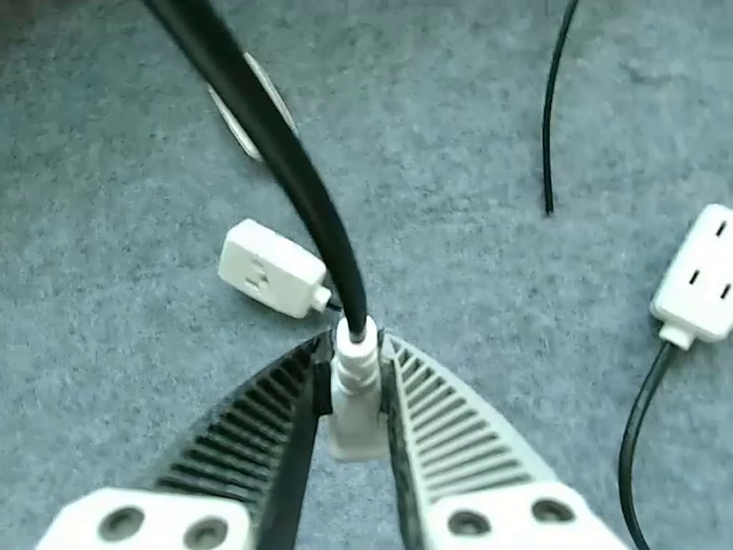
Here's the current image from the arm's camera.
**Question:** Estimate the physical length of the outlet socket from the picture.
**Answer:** I'd say 5.4 cm.

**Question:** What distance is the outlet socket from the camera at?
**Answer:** Looks like 24.9 cm.

